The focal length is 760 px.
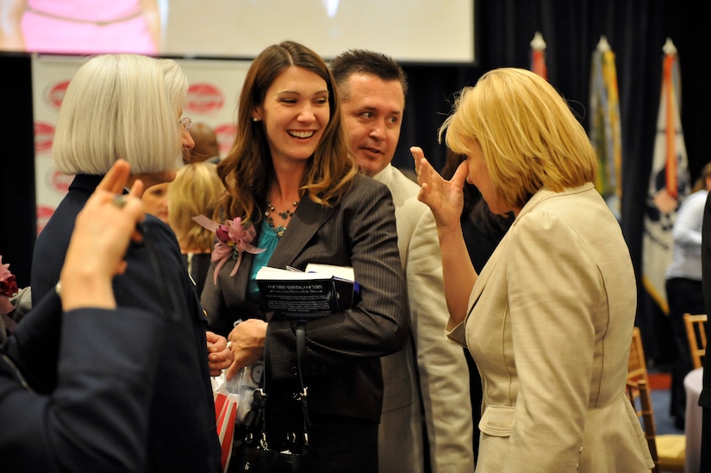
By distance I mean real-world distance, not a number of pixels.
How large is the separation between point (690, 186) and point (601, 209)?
5610 millimetres

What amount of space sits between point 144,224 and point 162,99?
1.12ft

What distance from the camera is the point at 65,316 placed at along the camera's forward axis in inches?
36.5

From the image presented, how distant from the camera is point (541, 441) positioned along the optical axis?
1.41 metres

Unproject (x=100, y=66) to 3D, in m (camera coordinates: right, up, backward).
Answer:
(-0.47, 0.32, -1.40)

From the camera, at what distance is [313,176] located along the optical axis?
207 centimetres

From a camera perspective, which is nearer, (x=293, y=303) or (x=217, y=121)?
(x=293, y=303)

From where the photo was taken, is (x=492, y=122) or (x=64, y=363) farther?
(x=492, y=122)

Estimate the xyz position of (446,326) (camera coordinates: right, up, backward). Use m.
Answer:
(0.24, -0.24, -2.02)

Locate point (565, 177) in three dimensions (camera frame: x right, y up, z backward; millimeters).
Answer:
(439, 122, -1579)

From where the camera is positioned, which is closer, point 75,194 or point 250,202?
point 75,194

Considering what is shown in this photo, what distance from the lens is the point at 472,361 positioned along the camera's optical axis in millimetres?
2391

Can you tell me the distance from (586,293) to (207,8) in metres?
4.36

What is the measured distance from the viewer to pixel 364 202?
1951mm

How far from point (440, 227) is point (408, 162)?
3984 mm

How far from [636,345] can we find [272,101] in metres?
2.12

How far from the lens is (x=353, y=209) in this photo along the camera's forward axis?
1.95 metres

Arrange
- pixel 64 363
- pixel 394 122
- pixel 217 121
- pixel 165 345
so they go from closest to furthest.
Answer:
pixel 64 363 < pixel 165 345 < pixel 394 122 < pixel 217 121

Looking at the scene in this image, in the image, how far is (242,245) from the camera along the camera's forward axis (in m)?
2.04

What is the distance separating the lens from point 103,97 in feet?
4.52

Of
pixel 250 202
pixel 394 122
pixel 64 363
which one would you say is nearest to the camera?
pixel 64 363

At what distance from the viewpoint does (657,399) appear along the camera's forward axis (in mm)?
5859

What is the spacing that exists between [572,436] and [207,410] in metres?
0.68
